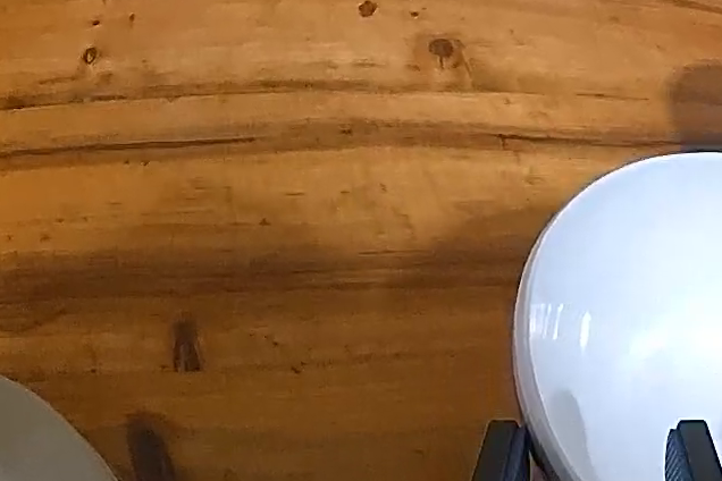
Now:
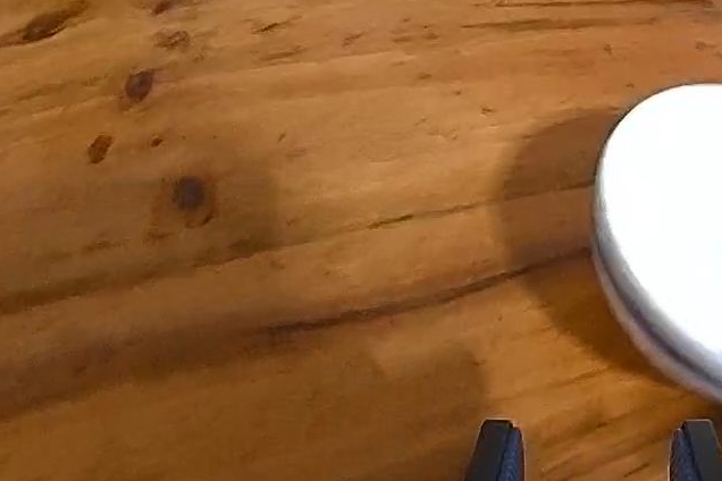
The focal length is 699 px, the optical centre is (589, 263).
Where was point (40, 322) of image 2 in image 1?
[313, 99]
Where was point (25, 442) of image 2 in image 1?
[289, 169]
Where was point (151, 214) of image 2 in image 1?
[411, 54]
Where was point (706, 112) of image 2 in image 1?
out of view
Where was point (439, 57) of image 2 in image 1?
[624, 9]
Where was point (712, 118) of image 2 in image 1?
out of view
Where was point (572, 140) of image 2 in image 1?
[720, 78]
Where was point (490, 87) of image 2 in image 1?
[661, 35]
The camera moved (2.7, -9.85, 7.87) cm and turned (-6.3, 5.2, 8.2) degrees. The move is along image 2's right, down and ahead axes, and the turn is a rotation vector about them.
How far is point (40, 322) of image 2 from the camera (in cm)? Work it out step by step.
Same point in image 1: (313, 99)
Lens distortion: too large to triangulate
Estimated depth ≈ 17.4 cm
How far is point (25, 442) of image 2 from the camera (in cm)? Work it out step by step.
Same point in image 1: (289, 169)
Lens distortion: too large to triangulate
Estimated depth ≈ 15.4 cm
